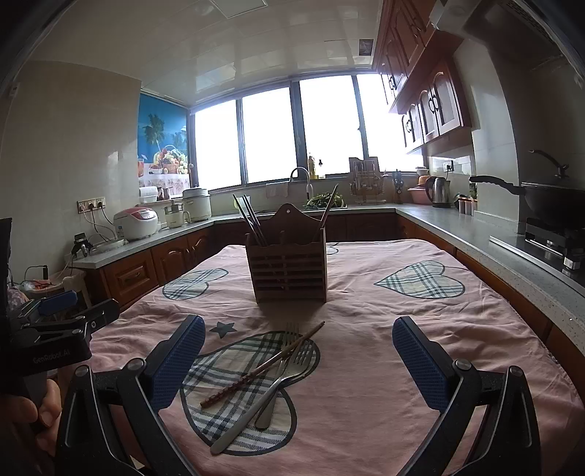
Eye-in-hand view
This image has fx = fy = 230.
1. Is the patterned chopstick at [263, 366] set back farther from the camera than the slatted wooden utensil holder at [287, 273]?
No
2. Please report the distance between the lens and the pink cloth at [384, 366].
23.4 cm
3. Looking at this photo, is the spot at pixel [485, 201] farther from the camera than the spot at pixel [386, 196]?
No
